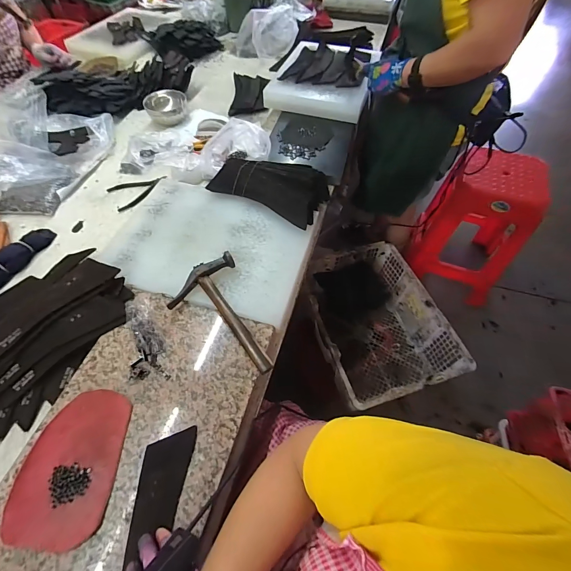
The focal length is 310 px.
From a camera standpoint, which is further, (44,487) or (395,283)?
(395,283)

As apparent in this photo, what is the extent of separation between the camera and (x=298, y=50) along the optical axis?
1058 mm

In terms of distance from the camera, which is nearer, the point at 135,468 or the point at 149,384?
the point at 135,468

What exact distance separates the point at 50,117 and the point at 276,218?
29.43 inches

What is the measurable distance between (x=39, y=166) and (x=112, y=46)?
73.5cm

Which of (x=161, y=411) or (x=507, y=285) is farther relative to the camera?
(x=507, y=285)

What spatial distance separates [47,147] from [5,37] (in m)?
0.620

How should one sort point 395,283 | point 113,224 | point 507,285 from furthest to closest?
point 507,285, point 395,283, point 113,224

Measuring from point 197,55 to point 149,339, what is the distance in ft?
3.868

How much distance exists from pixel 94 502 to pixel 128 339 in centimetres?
23.8

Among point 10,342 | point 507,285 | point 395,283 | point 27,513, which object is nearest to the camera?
point 27,513

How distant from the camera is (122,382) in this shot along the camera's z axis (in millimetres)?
507

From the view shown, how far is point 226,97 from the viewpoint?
40.85 inches

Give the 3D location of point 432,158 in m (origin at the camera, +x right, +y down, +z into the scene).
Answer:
(0.399, -0.346, 0.844)

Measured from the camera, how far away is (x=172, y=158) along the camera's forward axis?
2.754 ft

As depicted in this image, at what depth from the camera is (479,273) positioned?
1.298 metres

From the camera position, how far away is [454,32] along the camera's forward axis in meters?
0.660

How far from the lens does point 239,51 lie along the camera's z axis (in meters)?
1.217

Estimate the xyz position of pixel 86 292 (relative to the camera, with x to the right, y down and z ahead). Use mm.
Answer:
(-362, 14, 562)

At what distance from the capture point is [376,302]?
1084mm

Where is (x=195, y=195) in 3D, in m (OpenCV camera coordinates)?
(-0.207, -0.207, 0.715)

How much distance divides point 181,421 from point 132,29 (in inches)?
60.80

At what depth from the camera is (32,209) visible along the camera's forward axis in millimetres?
754
